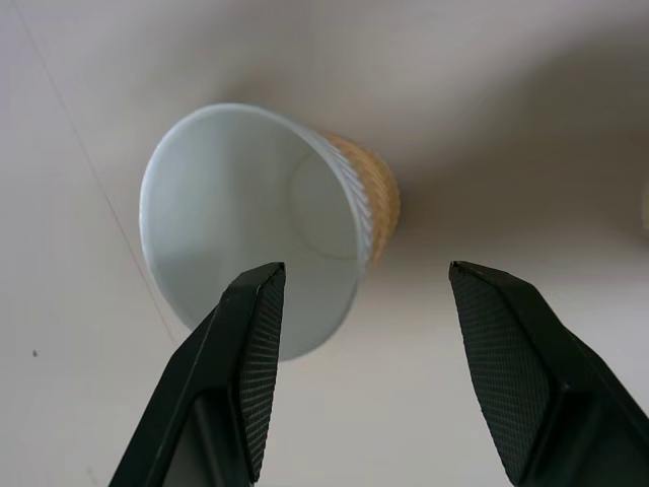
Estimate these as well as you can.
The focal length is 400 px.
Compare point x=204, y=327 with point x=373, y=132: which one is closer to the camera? point x=204, y=327
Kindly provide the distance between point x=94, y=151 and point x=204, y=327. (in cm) 23 cm
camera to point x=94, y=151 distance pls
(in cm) 25 cm
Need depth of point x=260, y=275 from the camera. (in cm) 9 cm
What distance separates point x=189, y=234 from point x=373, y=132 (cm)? 9 cm
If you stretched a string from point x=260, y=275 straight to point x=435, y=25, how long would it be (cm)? 13 cm
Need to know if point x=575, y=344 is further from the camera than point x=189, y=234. no
